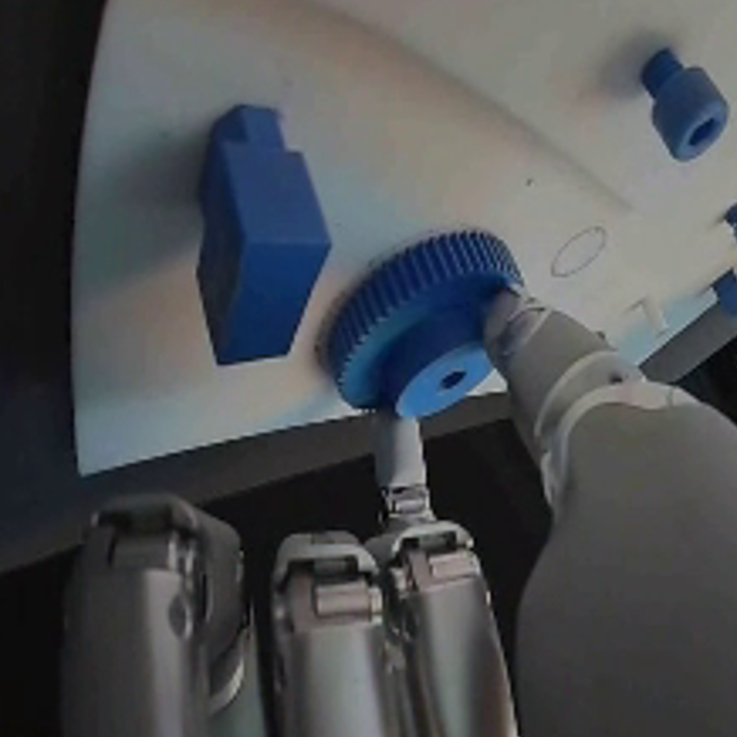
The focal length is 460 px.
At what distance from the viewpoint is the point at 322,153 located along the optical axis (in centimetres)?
8.3

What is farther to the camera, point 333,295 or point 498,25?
point 333,295

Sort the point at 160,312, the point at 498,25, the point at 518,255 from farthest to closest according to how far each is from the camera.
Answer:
the point at 518,255 > the point at 160,312 > the point at 498,25

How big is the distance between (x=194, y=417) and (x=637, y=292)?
0.675ft

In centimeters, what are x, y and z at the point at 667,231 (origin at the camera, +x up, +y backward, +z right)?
(5.2, -16.4, 12.1)

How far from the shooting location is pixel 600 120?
82 mm

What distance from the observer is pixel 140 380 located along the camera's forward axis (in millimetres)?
113

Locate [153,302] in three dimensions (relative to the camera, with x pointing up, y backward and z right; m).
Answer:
(0.012, -0.096, -0.046)

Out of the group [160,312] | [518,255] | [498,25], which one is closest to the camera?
[498,25]

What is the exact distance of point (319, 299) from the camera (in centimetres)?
11.6

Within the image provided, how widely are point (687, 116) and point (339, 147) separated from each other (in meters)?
0.06

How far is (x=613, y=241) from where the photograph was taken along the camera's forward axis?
155 mm

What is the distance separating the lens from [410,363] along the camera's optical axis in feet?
0.40

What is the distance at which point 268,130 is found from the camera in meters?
0.07

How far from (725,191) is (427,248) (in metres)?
0.14

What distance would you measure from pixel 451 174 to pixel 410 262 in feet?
0.07

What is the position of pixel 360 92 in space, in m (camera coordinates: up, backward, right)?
(0.037, -0.076, -0.003)

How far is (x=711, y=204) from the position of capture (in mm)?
157

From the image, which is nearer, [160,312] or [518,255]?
[160,312]

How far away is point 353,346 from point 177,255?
46 millimetres

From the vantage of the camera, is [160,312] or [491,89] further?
[160,312]

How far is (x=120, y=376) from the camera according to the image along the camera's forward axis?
10.8cm

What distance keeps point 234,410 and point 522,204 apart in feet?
0.32
